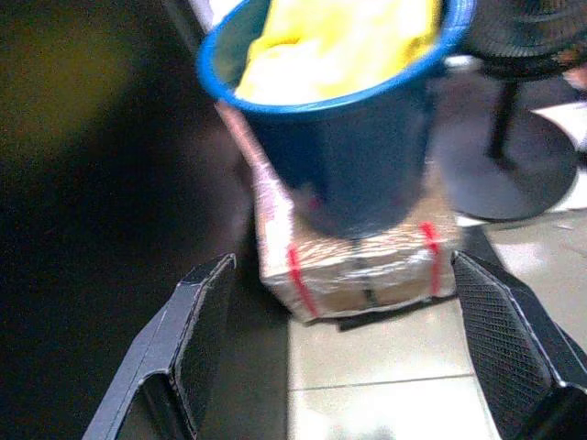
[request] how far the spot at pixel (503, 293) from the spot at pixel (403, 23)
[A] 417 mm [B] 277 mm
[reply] A
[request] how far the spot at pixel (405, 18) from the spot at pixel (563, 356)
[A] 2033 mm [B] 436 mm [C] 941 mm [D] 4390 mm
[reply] B
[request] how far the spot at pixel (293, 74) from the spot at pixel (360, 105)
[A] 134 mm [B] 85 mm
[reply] A
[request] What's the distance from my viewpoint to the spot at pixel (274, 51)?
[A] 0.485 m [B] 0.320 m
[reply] A
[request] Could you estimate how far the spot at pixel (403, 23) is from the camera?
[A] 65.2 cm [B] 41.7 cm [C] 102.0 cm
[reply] B
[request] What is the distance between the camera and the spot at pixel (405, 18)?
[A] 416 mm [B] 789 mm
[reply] A
